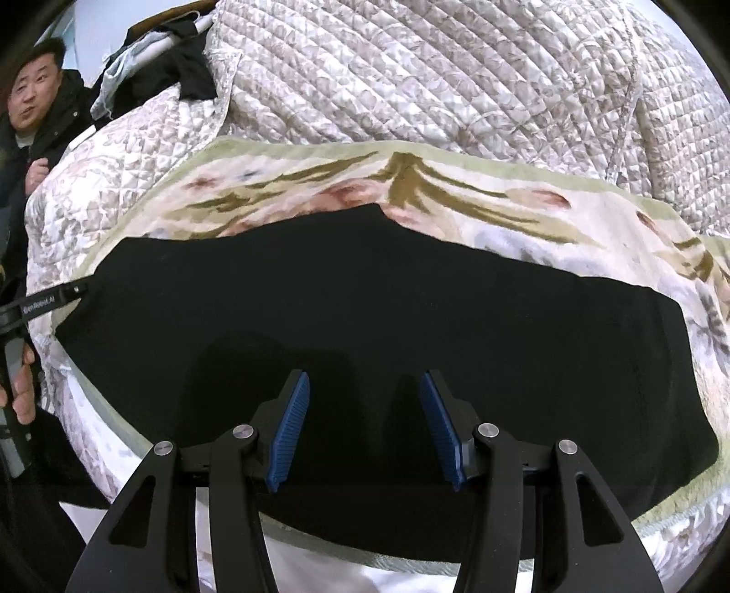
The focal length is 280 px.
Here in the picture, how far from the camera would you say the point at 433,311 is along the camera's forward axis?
0.168m

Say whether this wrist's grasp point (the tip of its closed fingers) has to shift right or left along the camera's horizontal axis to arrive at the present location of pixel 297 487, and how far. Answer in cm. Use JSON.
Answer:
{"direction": "left", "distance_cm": 3.1}

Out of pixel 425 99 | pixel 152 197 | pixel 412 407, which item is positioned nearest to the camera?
pixel 412 407

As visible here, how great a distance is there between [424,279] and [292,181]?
9.59 inches

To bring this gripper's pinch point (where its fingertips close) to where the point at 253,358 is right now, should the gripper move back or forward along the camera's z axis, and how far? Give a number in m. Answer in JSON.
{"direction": "forward", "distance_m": 0.025}

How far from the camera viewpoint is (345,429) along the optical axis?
0.411ft

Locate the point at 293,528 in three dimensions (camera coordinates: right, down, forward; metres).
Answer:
(-0.034, 0.109, 0.102)

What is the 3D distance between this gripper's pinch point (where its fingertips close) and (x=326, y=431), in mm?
31

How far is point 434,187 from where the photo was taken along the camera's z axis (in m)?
0.301

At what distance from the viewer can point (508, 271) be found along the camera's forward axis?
0.188 meters

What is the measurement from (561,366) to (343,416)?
130 mm

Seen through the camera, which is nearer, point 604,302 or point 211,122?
point 604,302

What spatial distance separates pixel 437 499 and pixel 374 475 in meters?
0.031

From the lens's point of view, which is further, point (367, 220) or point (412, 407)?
point (367, 220)

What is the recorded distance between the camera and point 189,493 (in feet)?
0.192

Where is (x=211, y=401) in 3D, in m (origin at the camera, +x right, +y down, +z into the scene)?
(-0.086, 0.054, 0.137)

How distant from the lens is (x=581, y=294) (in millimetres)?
168

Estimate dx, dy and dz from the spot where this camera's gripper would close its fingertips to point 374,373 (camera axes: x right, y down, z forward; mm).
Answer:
(5, -1, 15)

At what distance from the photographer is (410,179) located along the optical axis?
1.024 feet

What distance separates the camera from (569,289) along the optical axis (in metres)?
0.173

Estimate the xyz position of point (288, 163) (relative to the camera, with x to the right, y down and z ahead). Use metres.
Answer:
(-0.113, -0.218, 0.379)

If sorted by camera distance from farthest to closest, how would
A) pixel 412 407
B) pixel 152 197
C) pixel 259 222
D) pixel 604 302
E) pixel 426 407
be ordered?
pixel 152 197 → pixel 259 222 → pixel 604 302 → pixel 412 407 → pixel 426 407

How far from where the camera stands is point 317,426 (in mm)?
127

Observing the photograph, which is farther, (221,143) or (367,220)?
(221,143)

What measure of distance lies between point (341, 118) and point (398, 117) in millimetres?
102

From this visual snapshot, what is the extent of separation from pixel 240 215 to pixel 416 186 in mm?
208

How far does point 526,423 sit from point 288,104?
0.570m
